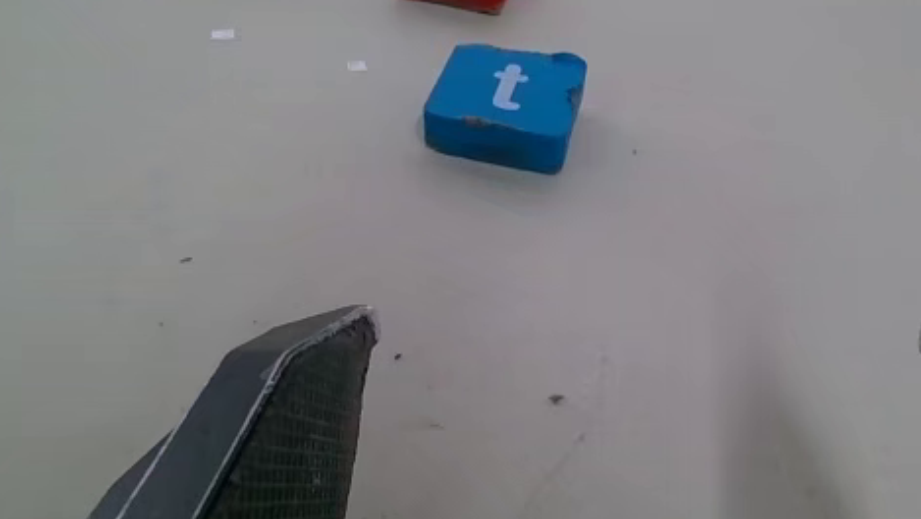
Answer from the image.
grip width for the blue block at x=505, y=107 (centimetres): 3
